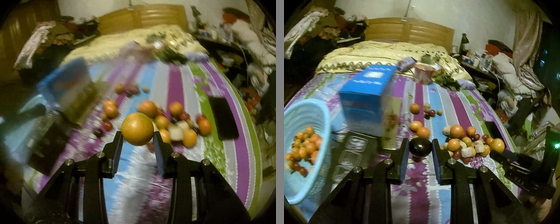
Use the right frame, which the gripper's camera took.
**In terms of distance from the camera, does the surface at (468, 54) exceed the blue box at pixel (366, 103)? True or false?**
True

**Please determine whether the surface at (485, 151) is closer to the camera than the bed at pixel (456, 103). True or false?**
True

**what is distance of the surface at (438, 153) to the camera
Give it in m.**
It's about 0.091 metres away.

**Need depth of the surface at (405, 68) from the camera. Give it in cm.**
Somewhere near 66.1 centimetres.

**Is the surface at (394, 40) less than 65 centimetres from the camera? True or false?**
False

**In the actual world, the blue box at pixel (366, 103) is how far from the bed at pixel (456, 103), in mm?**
My estimate is 471 millimetres.

